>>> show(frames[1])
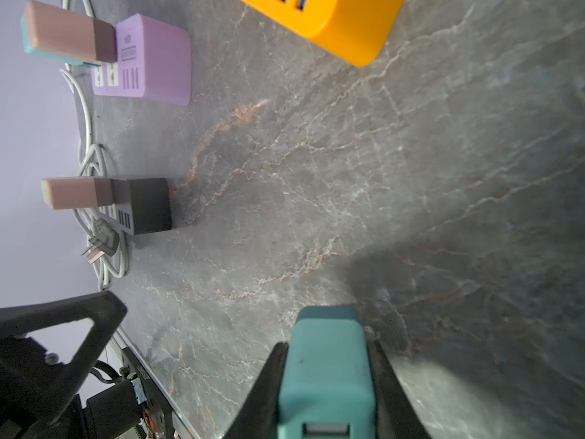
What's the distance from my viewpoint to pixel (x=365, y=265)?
It's roughly 112 millimeters from the lens.
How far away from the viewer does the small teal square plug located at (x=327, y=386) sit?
Roughly 68 millimeters from the viewpoint.
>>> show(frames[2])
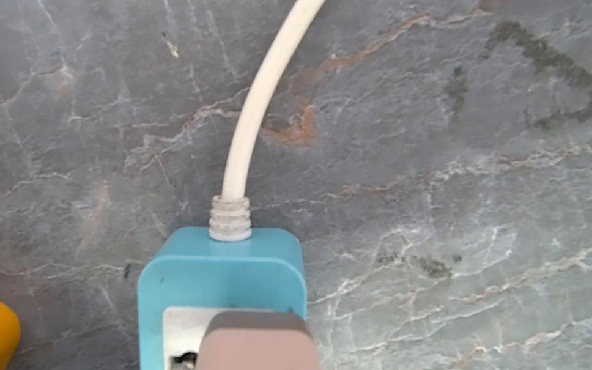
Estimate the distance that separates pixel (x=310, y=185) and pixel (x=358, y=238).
24 millimeters
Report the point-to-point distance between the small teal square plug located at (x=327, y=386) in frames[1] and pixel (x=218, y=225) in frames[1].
~154 millimeters
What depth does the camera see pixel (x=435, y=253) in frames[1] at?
About 89 millimeters.
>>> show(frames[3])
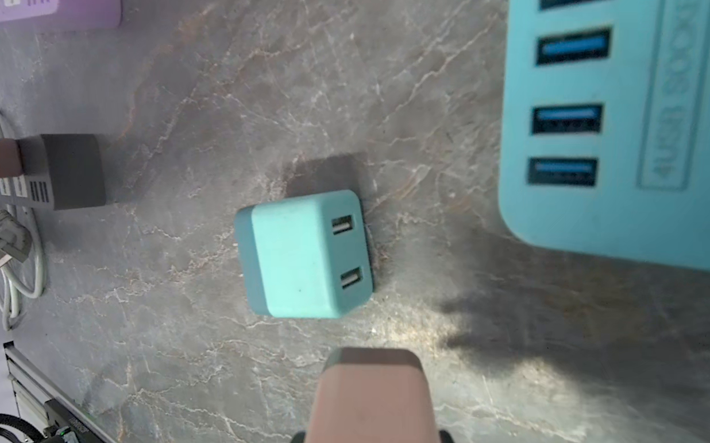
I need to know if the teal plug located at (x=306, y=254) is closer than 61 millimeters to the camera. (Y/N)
N
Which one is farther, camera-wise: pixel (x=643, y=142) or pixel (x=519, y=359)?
Pixel (x=519, y=359) is farther.
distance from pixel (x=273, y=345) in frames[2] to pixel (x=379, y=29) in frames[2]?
The distance is about 99 millimeters.
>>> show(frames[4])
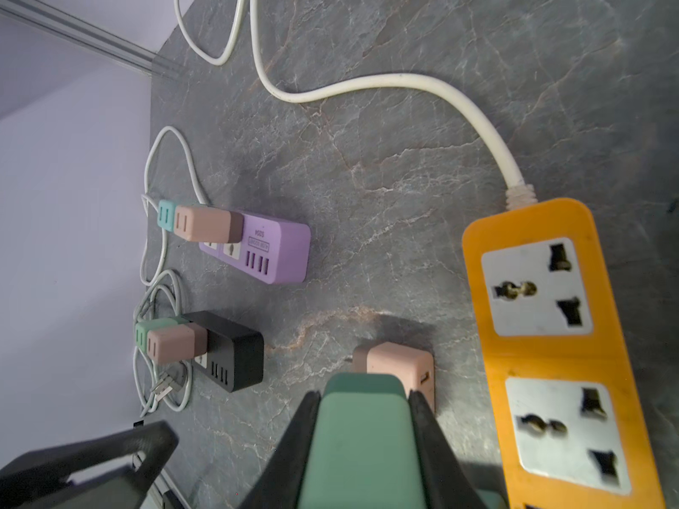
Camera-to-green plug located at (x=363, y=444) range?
The green plug located at (x=363, y=444) sits about 68 millimeters away.
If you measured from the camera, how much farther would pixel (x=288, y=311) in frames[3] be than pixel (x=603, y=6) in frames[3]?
Looks like 72 millimeters.
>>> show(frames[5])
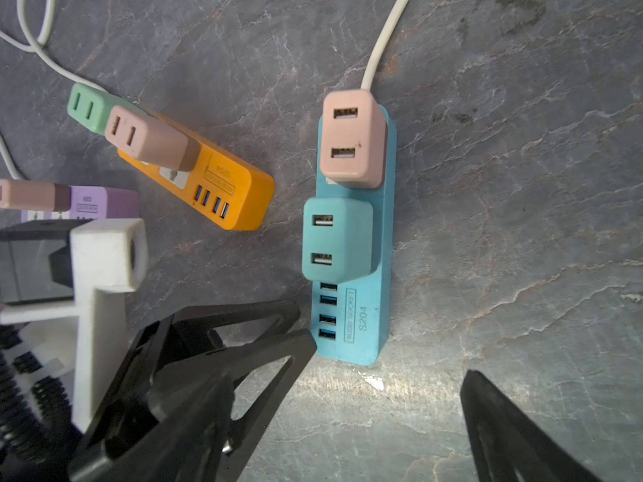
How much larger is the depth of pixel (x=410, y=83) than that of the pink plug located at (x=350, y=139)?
By about 58 millimeters.
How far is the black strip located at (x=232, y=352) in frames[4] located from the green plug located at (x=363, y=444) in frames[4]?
That's roughly 246 millimeters.
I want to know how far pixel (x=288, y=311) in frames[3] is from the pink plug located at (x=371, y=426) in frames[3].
Around 74 millimeters, point to point.
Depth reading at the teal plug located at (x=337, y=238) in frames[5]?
134 millimeters, roughly.
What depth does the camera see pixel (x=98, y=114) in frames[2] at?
Estimated at 137 millimeters.
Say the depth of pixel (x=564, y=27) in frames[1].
Looks like 56 millimeters.
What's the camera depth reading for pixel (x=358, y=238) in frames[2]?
About 146 millimeters.
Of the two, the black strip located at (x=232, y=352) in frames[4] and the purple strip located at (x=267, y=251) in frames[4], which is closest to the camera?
The purple strip, by the look of it.
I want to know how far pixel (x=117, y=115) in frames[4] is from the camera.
I'd say 611 millimeters.
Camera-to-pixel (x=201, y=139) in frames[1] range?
205 millimeters.
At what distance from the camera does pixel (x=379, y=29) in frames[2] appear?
Approximately 138 millimeters.
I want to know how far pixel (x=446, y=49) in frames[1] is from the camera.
77 millimeters.
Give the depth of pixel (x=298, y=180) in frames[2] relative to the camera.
143 millimeters, roughly.
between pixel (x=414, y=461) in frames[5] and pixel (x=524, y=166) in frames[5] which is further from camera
Pixel (x=414, y=461) in frames[5] is further.
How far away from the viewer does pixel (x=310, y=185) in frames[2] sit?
143 millimeters or so.
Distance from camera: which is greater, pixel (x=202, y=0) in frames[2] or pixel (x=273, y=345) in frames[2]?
Pixel (x=202, y=0) in frames[2] is further away.
